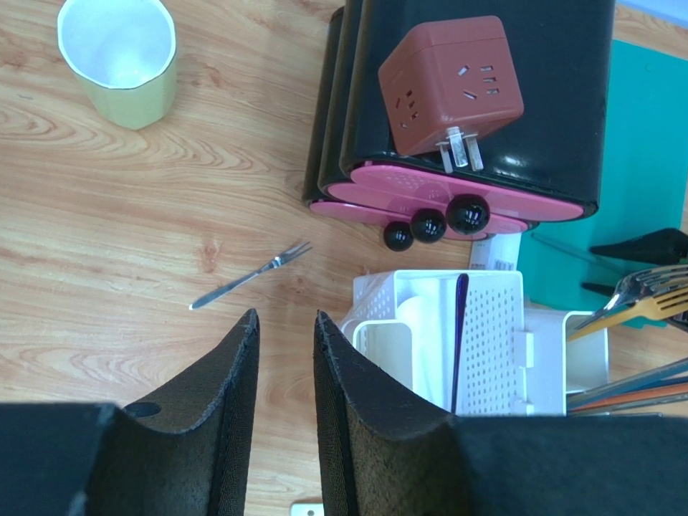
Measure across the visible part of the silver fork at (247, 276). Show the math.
Physical span ≈ 12.8 cm
Opposite edges: (190, 306), (307, 246)
Span in the image = √((307 - 190)² + (306 - 246)²) = 131 px
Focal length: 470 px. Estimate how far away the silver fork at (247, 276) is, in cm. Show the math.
Depth = focal length · physical span / span in the image = 470 · 12.8 / 131 = 45.9 cm
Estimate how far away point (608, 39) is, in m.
0.344
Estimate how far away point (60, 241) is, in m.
0.424
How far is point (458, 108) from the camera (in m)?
0.242
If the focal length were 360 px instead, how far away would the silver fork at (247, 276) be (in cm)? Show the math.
Depth = focal length · physical span / span in the image = 360 · 12.8 / 131 = 35.2 cm
